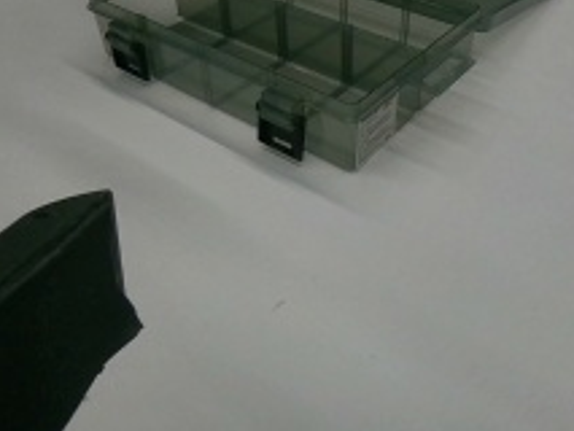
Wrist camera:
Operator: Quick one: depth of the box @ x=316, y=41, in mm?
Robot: Looks like 334mm.
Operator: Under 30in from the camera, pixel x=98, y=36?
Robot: yes
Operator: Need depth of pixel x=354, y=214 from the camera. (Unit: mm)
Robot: Its depth is about 263mm.
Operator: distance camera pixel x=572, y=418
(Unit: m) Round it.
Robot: I'd estimate 0.19m.
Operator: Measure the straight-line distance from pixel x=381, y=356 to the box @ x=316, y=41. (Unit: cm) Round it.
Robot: Approximately 20cm.
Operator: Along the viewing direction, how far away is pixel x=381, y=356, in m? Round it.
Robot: It's about 0.21m away.
